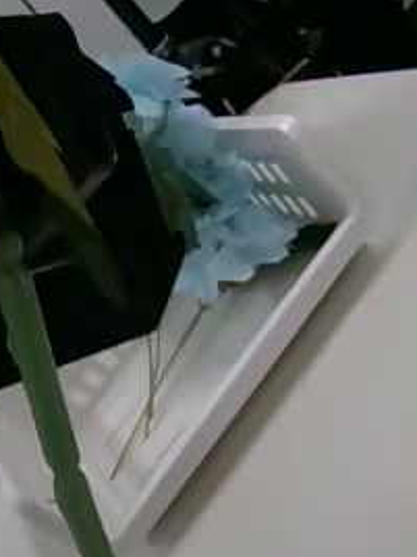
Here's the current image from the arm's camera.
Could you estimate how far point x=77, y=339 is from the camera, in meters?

The camera is 0.163 m from point x=77, y=339.

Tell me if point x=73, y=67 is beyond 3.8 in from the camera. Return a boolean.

True

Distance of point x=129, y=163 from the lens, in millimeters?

Roughly 175 mm.

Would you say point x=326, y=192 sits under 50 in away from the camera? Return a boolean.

True

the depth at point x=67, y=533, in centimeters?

Approximately 58.8 cm.

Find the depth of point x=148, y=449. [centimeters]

71.7 cm or so.

